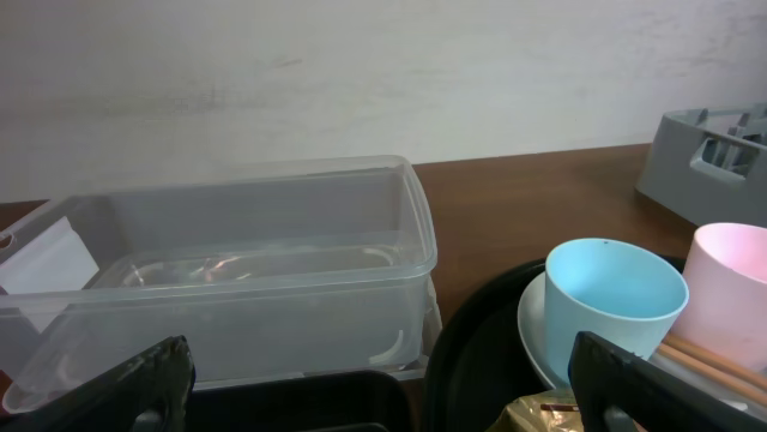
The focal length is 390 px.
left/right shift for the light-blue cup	16.1 cm right
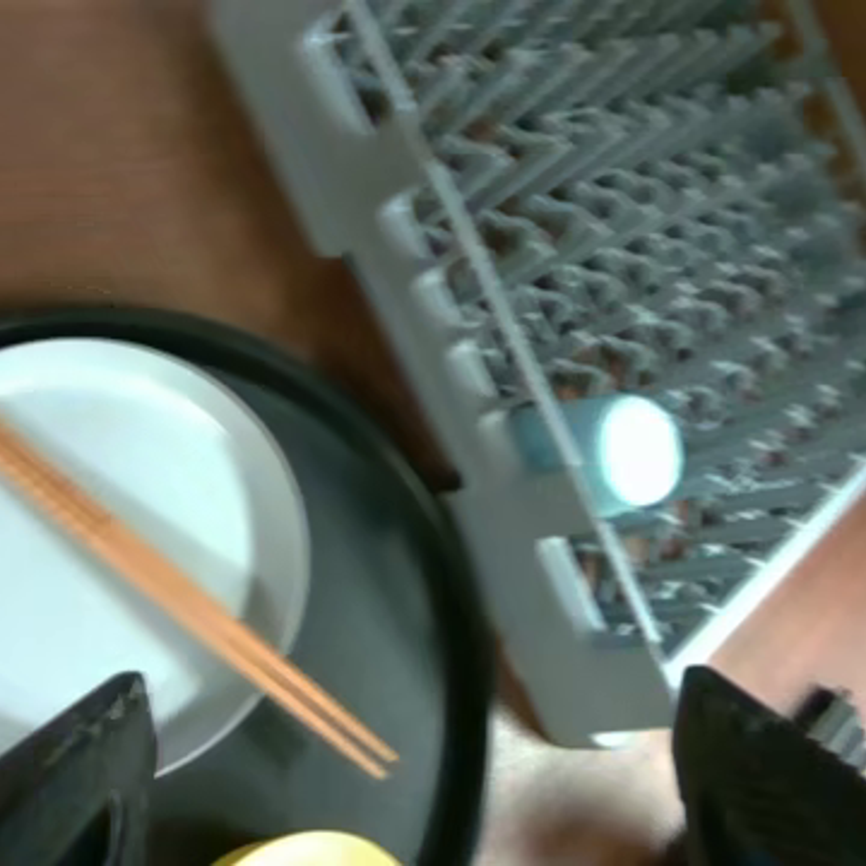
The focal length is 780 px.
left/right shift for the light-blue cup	10.3 cm right
